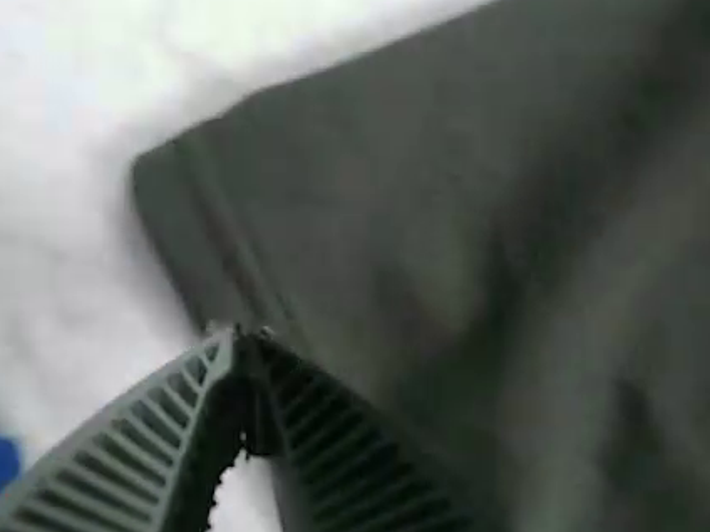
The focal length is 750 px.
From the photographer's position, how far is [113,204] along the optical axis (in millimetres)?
158

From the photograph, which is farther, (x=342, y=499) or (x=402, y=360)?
(x=402, y=360)

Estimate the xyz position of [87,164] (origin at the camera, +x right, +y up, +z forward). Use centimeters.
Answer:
(-5.7, 2.1, 15.6)

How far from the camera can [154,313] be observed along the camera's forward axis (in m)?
0.164

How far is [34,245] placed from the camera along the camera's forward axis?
160 millimetres

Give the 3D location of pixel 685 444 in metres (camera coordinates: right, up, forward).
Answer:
(0.068, -0.036, 0.166)

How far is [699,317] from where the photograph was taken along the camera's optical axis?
16.0 centimetres

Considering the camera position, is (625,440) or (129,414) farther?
(625,440)

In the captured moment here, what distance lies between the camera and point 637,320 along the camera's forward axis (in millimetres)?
160

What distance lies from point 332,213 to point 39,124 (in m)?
0.066

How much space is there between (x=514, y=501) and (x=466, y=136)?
7.4cm

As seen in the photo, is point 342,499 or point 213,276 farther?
point 213,276

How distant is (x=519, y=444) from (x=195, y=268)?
0.241 feet

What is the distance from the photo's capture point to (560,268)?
0.157 meters

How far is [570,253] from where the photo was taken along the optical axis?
0.514ft

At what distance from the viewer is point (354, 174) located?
0.492 feet

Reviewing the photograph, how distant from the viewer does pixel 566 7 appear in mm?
147

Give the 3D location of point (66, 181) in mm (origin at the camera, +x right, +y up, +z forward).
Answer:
(-62, 18, 157)

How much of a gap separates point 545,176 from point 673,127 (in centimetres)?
2.6

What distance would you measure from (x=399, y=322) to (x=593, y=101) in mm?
57
